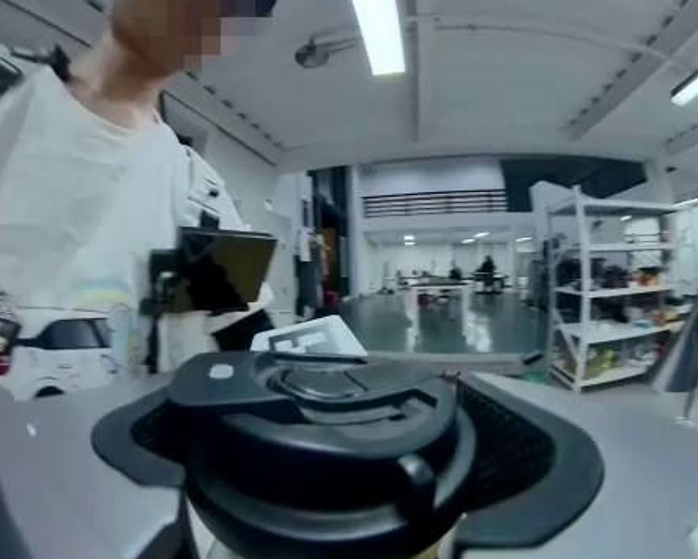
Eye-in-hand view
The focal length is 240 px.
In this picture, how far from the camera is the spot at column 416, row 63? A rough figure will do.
108 centimetres.
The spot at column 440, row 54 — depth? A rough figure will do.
115 centimetres.
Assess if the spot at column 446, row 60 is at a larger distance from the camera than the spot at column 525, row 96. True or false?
False.
